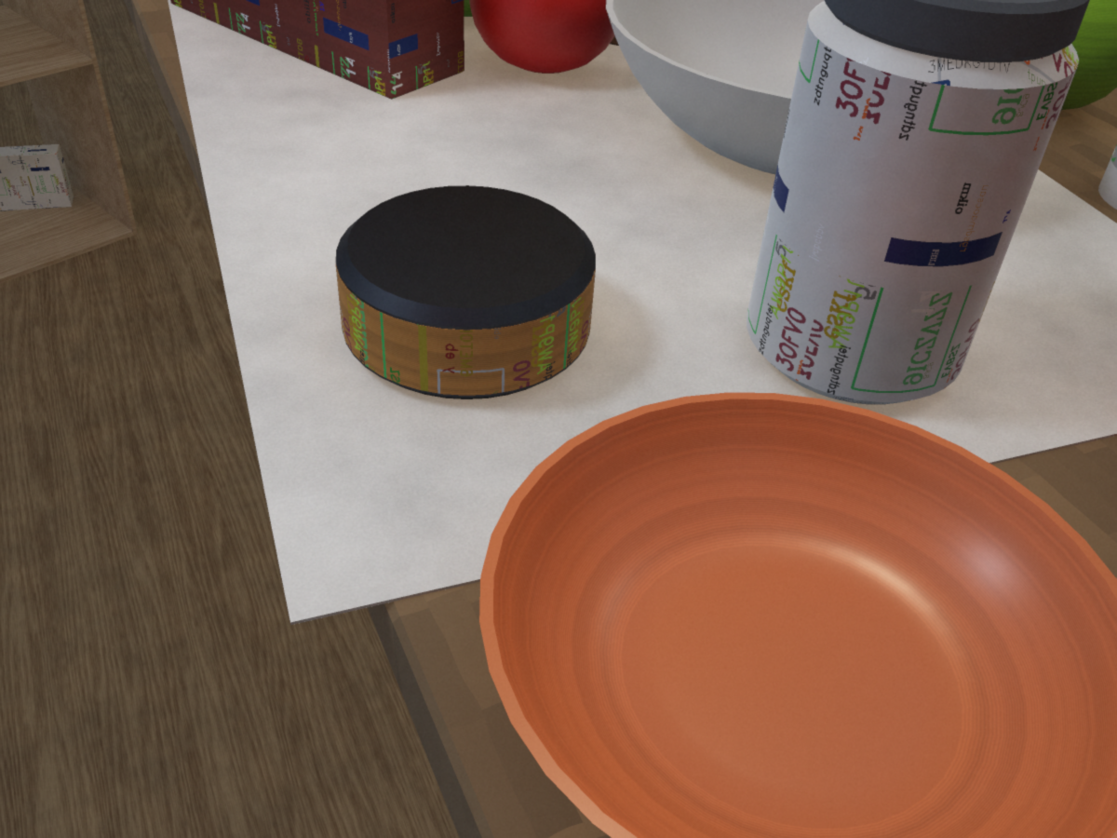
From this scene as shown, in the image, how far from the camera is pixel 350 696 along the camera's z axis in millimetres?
1057

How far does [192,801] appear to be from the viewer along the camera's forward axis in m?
0.961

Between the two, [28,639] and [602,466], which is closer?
[602,466]

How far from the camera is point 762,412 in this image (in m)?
0.293

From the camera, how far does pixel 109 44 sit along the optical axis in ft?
7.570

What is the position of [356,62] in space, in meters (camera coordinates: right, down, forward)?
(-0.098, -0.173, 0.507)

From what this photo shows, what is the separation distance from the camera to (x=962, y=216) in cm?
29.1

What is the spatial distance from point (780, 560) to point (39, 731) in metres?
0.955

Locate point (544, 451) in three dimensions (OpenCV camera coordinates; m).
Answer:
(-0.004, 0.010, 0.316)

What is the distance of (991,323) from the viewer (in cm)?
38.3

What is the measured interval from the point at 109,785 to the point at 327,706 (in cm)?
20.8

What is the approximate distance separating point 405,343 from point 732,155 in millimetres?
199

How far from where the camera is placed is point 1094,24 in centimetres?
48.5

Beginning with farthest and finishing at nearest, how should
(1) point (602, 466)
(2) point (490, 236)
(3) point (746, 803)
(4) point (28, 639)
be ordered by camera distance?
1. (4) point (28, 639)
2. (2) point (490, 236)
3. (1) point (602, 466)
4. (3) point (746, 803)

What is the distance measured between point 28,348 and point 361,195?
1.226 metres

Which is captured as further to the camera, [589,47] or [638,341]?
[589,47]

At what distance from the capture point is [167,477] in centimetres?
128.2
